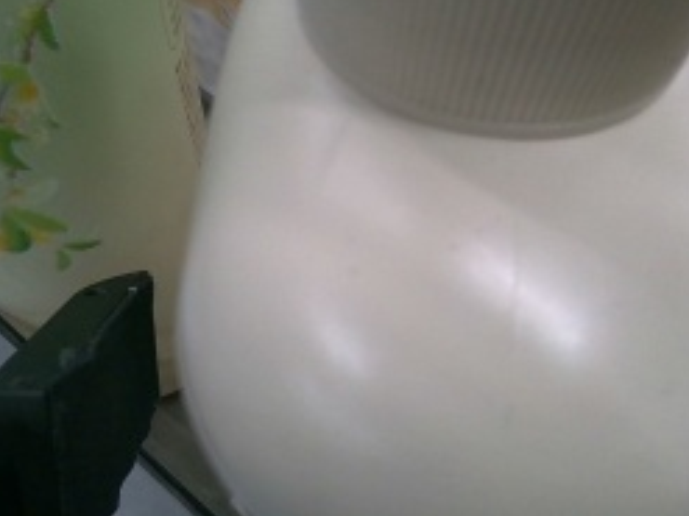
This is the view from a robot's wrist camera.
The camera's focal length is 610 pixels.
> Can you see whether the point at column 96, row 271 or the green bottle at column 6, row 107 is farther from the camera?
the point at column 96, row 271
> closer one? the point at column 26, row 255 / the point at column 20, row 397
the point at column 20, row 397
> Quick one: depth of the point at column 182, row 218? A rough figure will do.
~15 cm
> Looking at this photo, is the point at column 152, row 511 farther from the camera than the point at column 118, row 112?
yes
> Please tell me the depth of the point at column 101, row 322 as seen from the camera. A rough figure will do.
~8 cm
